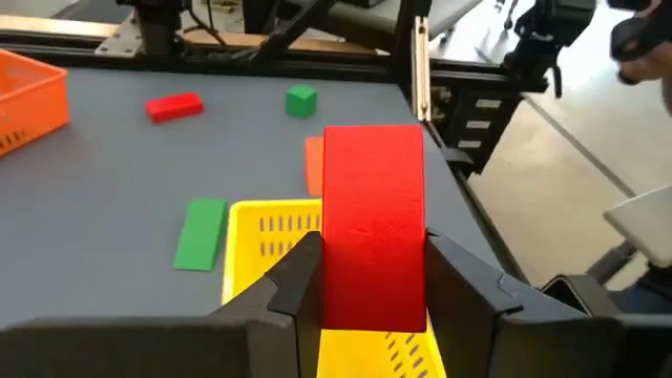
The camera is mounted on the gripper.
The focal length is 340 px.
<question>Someone ordered these by distance from the lens, farthest first: the green cube seen at 300,99, then the red block seen at 373,226. Is that wrong or correct?
A. correct B. wrong</question>
<answer>A</answer>
<question>Cutting the photo along a vertical line between the flat green block seen at 200,233 and the red block seen at 373,226, which half, right or left, would the flat green block seen at 200,233 end up in?
A. right B. left</question>
<answer>B</answer>
<question>To check whether a tray fits between them, you run a ruler from the red block seen at 373,226 toward the flat green block seen at 200,233. Which way in the picture does it point, left or right?
A. right B. left</question>
<answer>B</answer>
<question>Would an on-camera flash light the flat green block seen at 200,233 less strongly than the red block seen at 373,226?
A. yes B. no</question>
<answer>A</answer>
